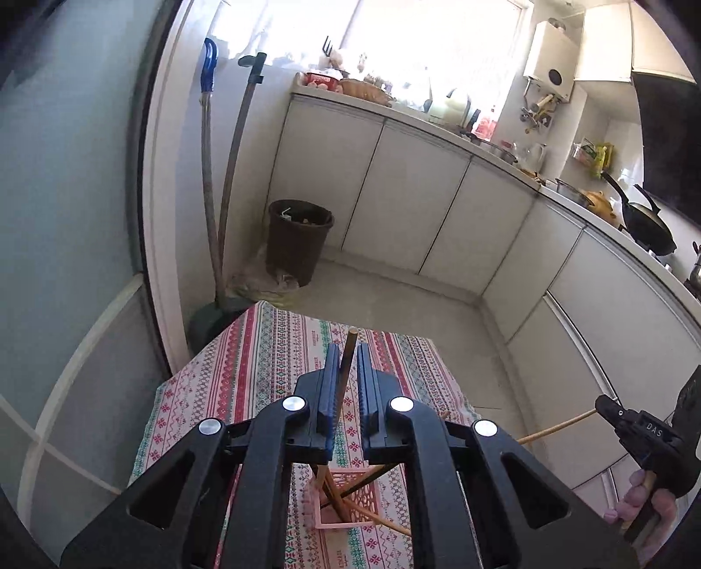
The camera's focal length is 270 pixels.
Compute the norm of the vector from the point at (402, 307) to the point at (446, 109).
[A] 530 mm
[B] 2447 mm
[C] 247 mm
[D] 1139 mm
D
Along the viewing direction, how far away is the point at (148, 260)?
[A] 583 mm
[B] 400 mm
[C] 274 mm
C
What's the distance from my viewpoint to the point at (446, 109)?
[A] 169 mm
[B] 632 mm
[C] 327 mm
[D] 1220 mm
D
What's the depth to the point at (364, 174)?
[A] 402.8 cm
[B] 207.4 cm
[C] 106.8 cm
C
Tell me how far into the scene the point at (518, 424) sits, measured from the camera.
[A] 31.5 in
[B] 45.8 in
A
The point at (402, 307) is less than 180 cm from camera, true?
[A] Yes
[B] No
A
